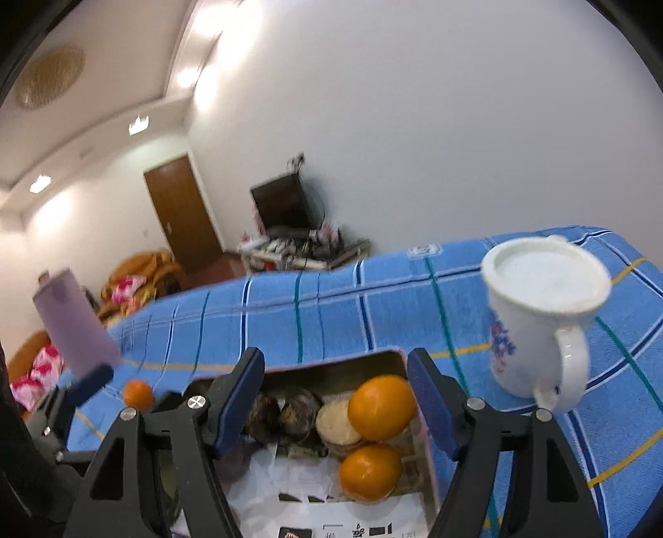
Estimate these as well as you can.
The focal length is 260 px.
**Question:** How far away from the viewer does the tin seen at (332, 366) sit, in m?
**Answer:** 0.191 m

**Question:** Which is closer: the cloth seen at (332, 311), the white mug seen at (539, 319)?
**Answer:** the white mug

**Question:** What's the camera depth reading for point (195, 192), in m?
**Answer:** 3.814 m

